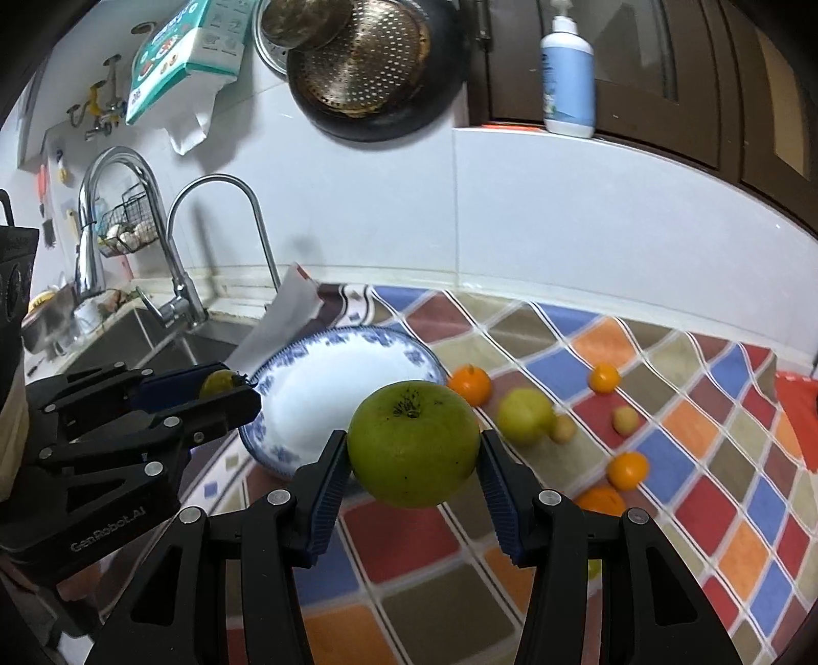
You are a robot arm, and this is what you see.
width of the large green apple @ <413, 437>: 0.05 meters
depth at the smaller orange @ <470, 382>: 0.29 meters
the blue-and-white patterned plate @ <313, 384> to the large green apple @ <413, 437> straight line: 0.26 meters
